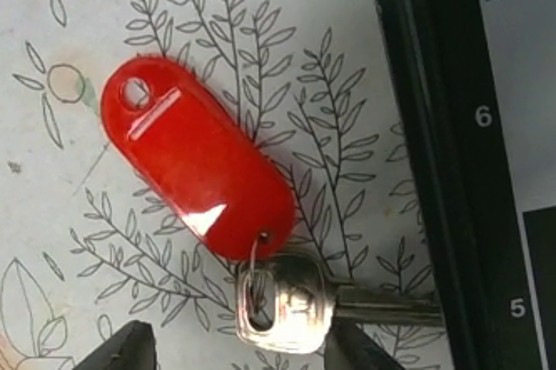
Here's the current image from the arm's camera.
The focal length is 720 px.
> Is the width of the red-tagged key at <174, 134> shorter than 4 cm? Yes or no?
yes
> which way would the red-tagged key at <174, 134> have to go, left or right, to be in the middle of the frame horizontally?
right
